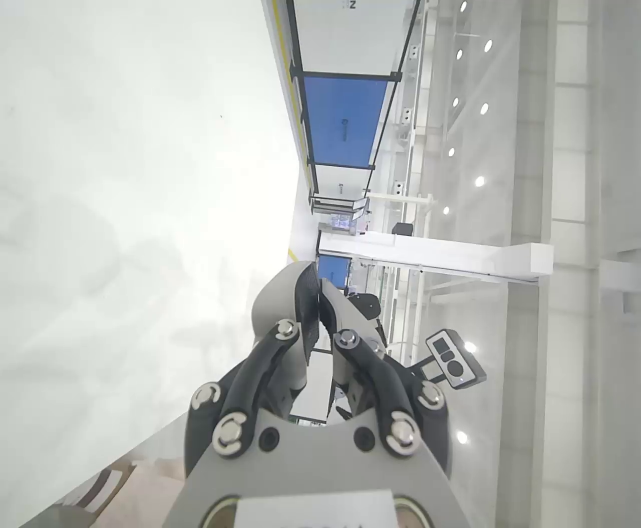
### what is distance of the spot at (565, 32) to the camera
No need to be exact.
About 259 cm from the camera.

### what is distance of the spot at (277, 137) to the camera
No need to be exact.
About 47 cm from the camera.

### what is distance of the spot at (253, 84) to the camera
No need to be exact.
About 32 cm from the camera.

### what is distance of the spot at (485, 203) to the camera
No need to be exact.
About 319 cm from the camera.

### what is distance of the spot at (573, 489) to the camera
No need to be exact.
About 198 cm from the camera.

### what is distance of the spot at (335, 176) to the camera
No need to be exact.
About 294 cm from the camera.

